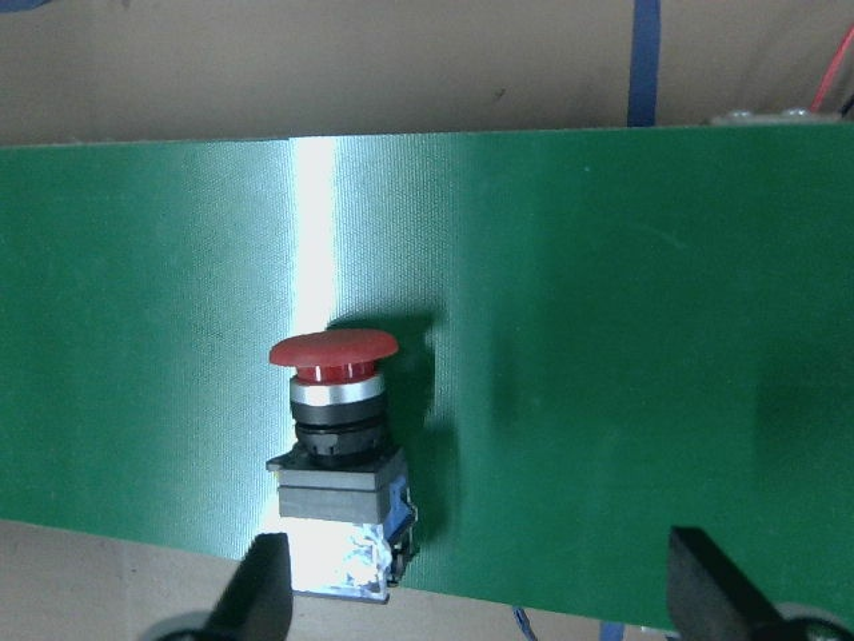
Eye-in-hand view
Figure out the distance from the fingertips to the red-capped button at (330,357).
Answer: 0.064 meters.
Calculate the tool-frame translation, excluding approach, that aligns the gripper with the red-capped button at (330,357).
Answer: Left: 0.040 meters / up: 0.045 meters.
